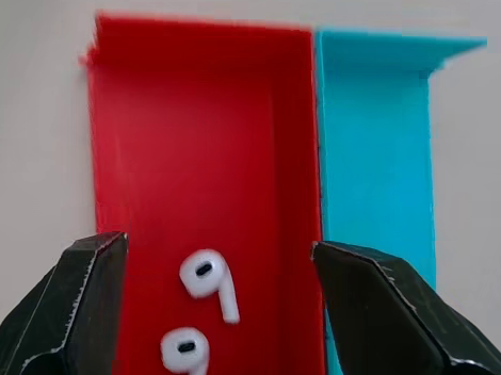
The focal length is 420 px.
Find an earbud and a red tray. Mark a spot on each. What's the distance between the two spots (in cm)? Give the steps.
Earbud: pixel (205, 274), depth ≈ 18.0 cm
Red tray: pixel (203, 107), depth ≈ 18.3 cm
Offset in the image plane ≈ 7.3 cm
Depth offset = 18.3 − 18.0 = 0.3 cm
Distance = √(offset in the image plane² + depth offset²) = √(7.3² + 0.3²) = 7.3 cm
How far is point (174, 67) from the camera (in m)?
0.178
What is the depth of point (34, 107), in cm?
16.4
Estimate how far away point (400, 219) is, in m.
0.200
